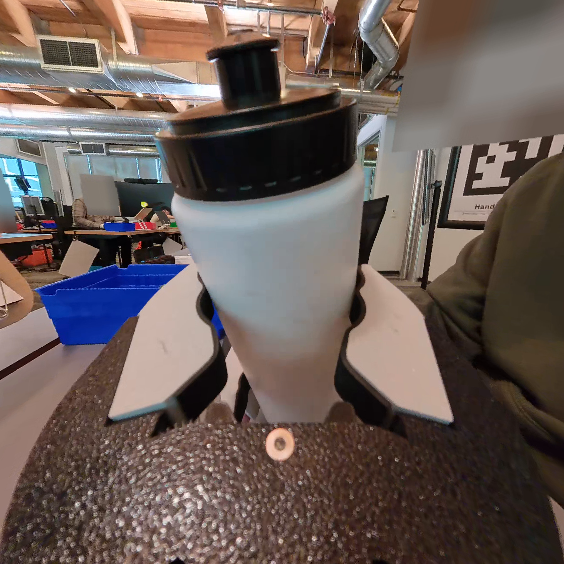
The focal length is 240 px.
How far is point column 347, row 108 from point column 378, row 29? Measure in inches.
Looks like 133.3in.
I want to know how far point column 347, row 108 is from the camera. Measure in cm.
6.4cm, roughly.
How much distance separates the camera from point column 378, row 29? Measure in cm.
Around 228.3cm.
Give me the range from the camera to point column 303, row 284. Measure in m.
0.081m.
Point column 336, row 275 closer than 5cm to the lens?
no
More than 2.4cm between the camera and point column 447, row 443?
yes
